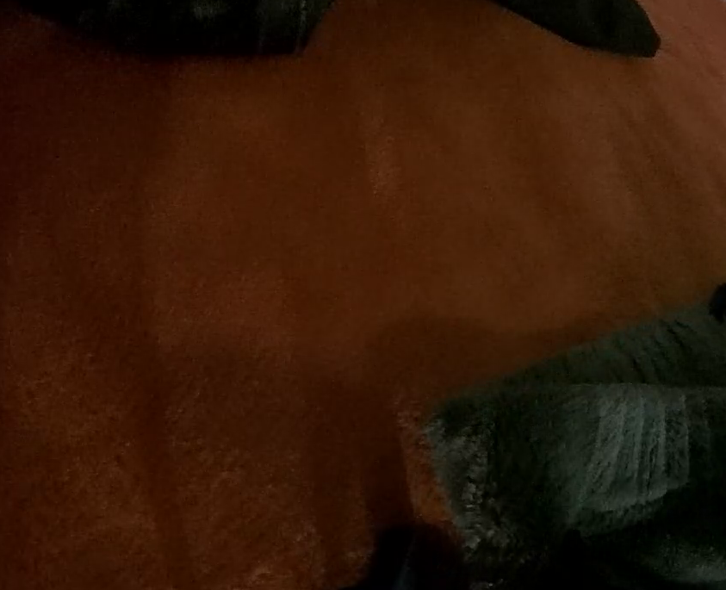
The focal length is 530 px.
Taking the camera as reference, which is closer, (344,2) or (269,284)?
(269,284)

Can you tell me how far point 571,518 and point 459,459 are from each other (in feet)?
0.10

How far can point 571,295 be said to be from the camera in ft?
0.54

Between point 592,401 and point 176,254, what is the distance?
109 mm

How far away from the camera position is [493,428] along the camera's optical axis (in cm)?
11.6

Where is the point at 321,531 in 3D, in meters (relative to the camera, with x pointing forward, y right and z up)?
(0.110, -0.011, -0.052)

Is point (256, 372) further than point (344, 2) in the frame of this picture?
No

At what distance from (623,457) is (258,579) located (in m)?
0.09

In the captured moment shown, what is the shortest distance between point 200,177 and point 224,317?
4.0 cm

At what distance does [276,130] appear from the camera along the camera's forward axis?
152 mm

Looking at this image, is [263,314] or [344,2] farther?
[344,2]

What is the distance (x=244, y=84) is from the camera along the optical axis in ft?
0.51

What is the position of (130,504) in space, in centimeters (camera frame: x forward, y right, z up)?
(10.1, -5.2, -4.1)

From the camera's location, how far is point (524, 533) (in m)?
0.11

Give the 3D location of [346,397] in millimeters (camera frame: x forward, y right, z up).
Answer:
(127, -4, -25)

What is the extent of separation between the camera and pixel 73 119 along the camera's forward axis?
130 millimetres

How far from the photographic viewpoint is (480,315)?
0.488 feet

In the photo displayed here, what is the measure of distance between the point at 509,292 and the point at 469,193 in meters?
0.04

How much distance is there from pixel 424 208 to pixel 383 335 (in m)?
0.04

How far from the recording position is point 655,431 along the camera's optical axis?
120mm

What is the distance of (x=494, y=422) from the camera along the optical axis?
0.12m
